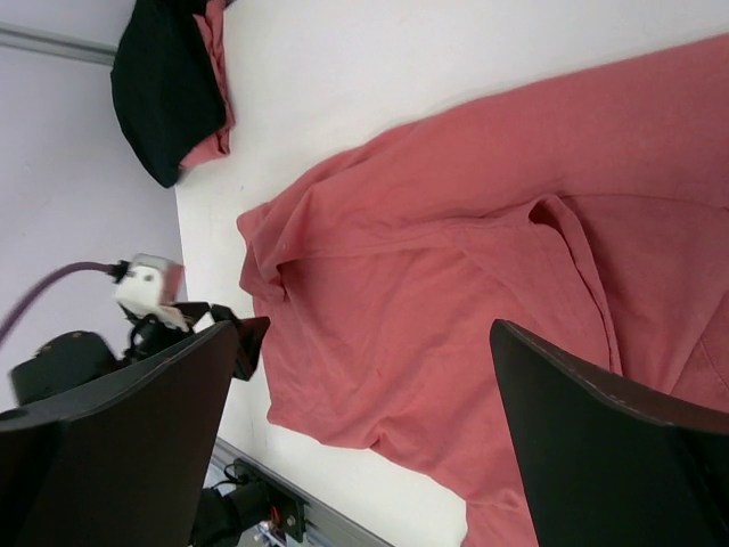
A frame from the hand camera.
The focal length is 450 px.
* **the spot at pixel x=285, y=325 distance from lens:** 60.7 cm
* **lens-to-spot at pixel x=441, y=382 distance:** 42.1 cm
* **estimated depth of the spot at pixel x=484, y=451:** 39.1 cm
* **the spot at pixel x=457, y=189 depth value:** 38.3 cm
